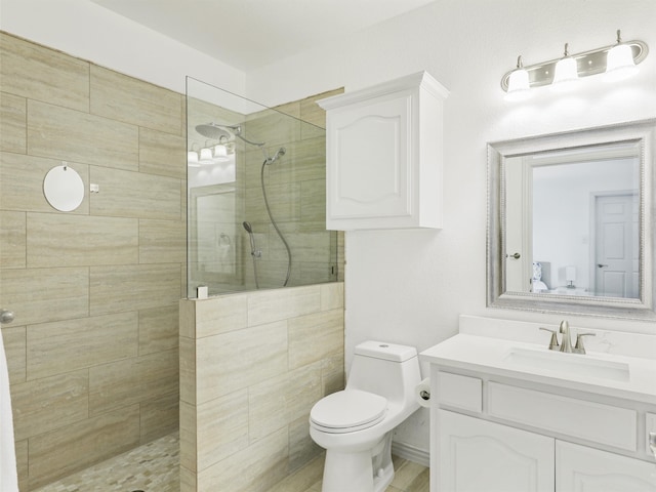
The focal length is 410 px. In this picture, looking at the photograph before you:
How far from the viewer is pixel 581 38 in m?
1.90

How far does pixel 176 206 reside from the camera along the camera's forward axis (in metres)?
2.80

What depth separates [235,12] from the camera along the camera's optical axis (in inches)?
97.1

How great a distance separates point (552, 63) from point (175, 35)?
2.31 m

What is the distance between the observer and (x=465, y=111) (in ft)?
7.25

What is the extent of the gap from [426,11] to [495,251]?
4.75ft

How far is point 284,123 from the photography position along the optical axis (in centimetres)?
238

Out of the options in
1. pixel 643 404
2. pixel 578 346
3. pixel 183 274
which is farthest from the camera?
pixel 183 274

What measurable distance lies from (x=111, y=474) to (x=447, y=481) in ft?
6.03

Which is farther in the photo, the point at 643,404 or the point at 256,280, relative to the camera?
the point at 256,280

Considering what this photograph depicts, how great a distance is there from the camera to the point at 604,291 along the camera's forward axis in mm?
1835

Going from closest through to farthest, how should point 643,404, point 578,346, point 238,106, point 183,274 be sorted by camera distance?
1. point 643,404
2. point 578,346
3. point 238,106
4. point 183,274

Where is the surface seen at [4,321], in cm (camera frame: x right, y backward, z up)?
(-156, -196, -36)

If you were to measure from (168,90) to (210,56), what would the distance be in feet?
1.66

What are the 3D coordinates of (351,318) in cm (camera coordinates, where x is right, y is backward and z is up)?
(15, -268, -48)

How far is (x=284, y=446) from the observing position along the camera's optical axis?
7.44 ft

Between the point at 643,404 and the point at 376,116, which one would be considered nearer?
the point at 643,404

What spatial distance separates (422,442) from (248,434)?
1037 millimetres

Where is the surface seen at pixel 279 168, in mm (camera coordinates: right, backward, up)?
(-277, -2305, 440)

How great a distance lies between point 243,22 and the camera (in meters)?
2.57

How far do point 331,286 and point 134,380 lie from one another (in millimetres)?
1371

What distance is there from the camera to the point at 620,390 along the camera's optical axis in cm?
133
